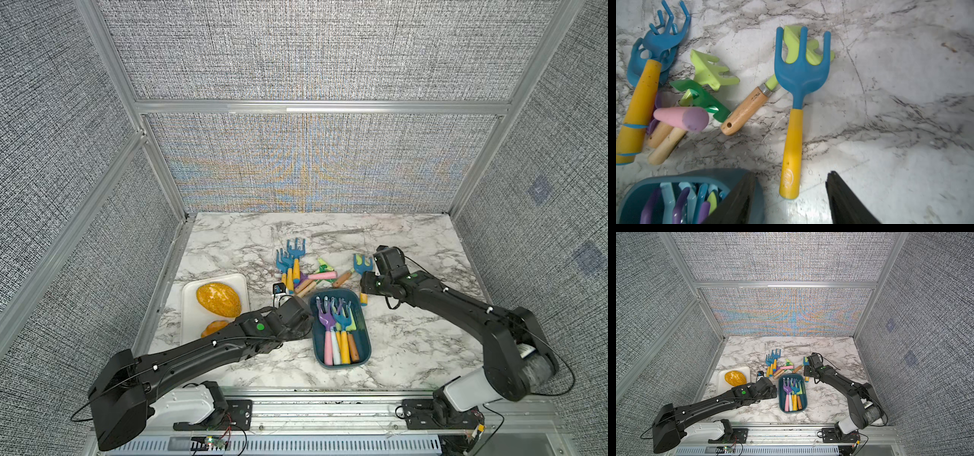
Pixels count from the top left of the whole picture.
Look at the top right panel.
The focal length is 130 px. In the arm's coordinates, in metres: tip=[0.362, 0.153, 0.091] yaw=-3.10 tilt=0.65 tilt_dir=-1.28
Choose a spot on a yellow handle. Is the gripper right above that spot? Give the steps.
Yellow handle: pixel (791, 145)
Where the gripper would land: (800, 162)
Offset right in the picture ≈ -0.010 m
Offset up in the picture ≈ 0.018 m
Picture right, in the arm's axes = (cos(yaw), sin(yaw)) = (cos(-3.10), sin(-3.10)) = (-0.999, -0.042)
Picture up, in the arm's axes = (-sin(yaw), cos(yaw)) = (0.042, -0.999)
Move = offset right × picture right + offset up × picture up = -0.010 × (-0.999, -0.042) + 0.018 × (0.042, -0.999) = (0.011, -0.018) m
Target = tip + move = (0.362, 0.153) + (0.011, -0.018) = (0.373, 0.135) m
Length of the move = √(0.011² + (-0.018)²) = 0.021 m
Lined up (within 0.02 m)? 0.021 ≥ 0.02, so no
